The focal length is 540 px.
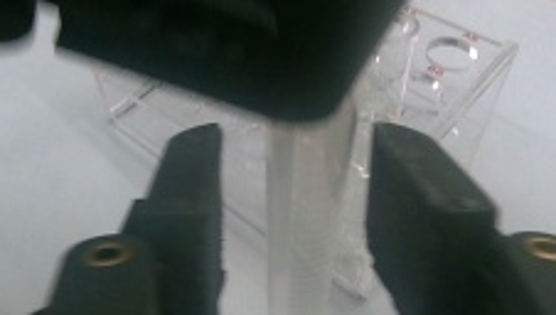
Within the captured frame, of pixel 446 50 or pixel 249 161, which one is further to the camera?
pixel 446 50

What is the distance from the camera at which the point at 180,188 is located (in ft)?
0.277

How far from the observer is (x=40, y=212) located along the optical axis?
0.750 feet

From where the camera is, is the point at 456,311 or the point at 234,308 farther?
the point at 234,308

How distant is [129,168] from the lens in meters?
0.245

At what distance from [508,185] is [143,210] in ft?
0.661

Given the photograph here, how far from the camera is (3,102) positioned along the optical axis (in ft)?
0.899

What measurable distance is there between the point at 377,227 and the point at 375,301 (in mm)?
114

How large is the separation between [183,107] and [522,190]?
0.156 m

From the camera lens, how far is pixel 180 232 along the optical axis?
0.251 ft

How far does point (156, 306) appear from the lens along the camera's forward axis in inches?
2.53

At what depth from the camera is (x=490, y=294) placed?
0.244ft

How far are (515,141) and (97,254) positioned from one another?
0.229 m

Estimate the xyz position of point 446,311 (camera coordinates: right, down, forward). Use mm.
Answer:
(25, 23, 80)

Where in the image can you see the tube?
(308, 237)

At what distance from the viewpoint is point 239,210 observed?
0.229 meters

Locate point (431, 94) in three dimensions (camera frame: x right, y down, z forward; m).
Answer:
(0.073, -0.030, 0.258)

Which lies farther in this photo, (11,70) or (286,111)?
(11,70)
